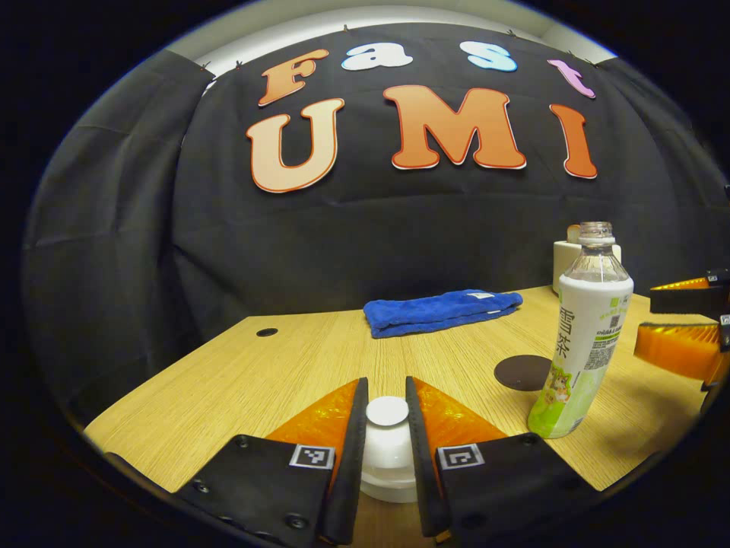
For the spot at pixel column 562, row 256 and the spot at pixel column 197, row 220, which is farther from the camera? the spot at pixel column 197, row 220
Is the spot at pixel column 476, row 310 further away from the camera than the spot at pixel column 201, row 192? no
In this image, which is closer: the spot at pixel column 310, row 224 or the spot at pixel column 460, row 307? the spot at pixel column 460, row 307
